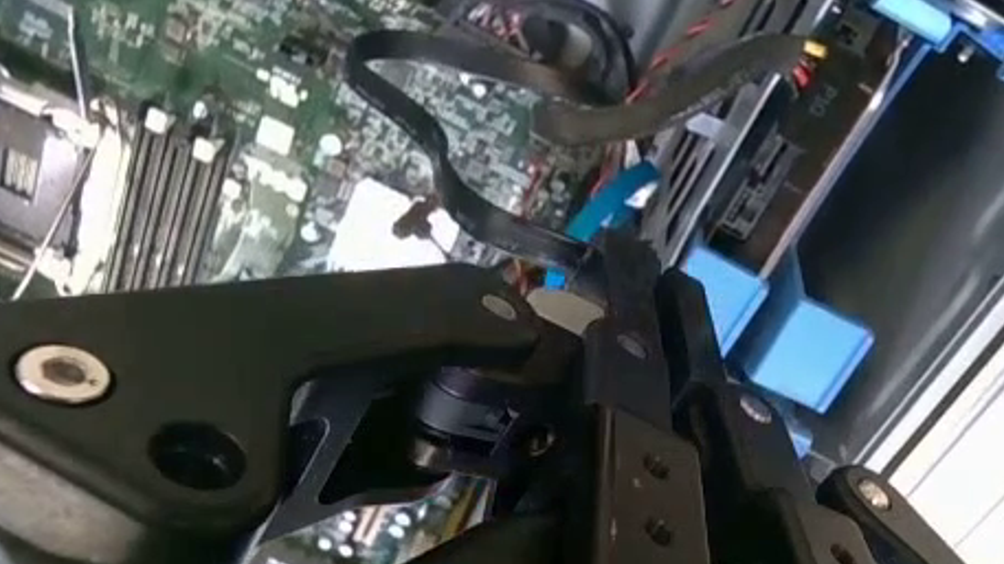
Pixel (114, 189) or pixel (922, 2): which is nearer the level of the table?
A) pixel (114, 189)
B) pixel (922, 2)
A) pixel (114, 189)

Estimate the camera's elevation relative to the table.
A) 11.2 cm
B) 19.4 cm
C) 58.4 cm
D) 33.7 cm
D) 33.7 cm

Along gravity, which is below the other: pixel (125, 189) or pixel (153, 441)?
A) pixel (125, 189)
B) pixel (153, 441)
A) pixel (125, 189)

